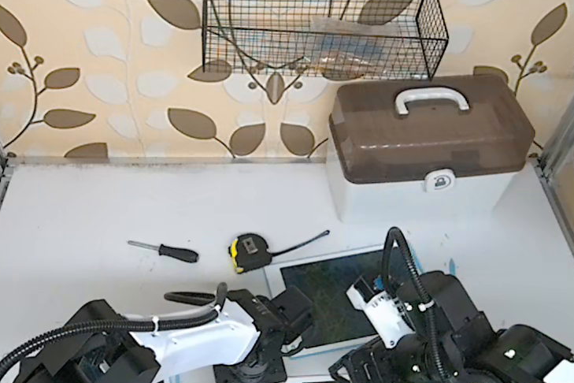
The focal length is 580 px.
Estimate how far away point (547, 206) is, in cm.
115.8
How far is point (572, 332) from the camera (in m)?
0.974
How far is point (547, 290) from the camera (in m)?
1.032
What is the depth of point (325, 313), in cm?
100.2
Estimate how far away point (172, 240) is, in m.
1.093
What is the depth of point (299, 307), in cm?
75.0
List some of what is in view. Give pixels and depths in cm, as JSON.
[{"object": "brown lid storage box", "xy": [400, 157], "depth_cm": 109.2}, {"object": "black yellow tape measure", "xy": [249, 250], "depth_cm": 104.8}, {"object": "black handled screwdriver", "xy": [189, 256], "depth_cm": 106.1}]
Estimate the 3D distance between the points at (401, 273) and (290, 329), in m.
0.377
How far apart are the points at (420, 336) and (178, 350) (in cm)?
27.0
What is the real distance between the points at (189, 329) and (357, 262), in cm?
55.6
